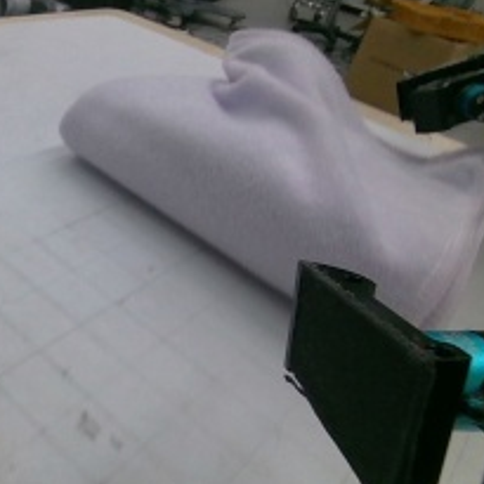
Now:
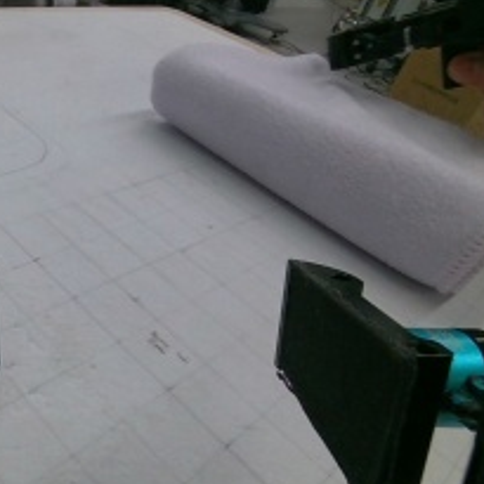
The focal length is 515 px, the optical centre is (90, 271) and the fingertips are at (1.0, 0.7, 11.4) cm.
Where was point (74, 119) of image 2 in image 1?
[3, 152]
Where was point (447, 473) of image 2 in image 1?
out of view
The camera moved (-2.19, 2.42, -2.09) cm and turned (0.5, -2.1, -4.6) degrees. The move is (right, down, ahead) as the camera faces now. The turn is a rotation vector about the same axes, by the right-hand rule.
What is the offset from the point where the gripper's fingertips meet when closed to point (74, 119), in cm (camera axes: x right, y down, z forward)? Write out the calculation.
Same point in image 1: (3, 152)
Lens distortion: small
Without the rotation = (3, 152) rotated by (-0.5, 2.1, 4.6) degrees = (32, 152)
Disparity in x = 32 - 74 = -42 px
Pixels from centre = 32 - 90 = -58 px
Depth = (focal length * move right - pixels from centre * move ahead) / disparity = (515 * (-2.19) - (-58) * (-2.09)) / (-42) = (-1127.85 - 121.22) / (-42) = -1249.07 / (-42) = 29.7 cm
Right of the camera = (x - centre x) * depth / focal length = (74 - 90) * 29.7 / 515 = -0.9 cm
Down from the camera = (y - centre y) * depth / focal length = (119 - 271) * 29.7 / 515 = -8.8 cm
From the fingertips = (right, down, depth) - fingertips = (-0.9, -8.8, 29.7) - (1.0, 0.7, 11.4) = (-1.9, -9.5, 18.3) cm
Would closing now pinch that exact spot? no
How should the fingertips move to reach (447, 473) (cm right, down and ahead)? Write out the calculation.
Same point in image 1: out of view, so can't triangulate
Depth by eye ≈ 15.8 cm
Right of the camera ≈ 11.1 cm
Down from the camera ≈ 6.3 cm
From the fingertips = (right, down, depth) - fingertips = (11.1, 6.3, 15.8) - (1.0, 0.7, 11.4) = (10.1, 5.6, 4.4) cm
Would closing now pinch that exact spot? no
